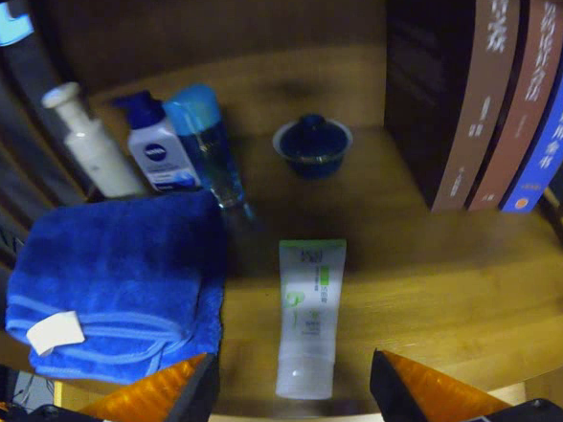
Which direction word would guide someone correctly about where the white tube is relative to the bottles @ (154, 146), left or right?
Right
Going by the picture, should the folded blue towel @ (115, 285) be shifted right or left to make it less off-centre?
Right
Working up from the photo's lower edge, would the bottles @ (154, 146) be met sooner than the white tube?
No
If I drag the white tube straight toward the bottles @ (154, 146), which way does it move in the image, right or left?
Left
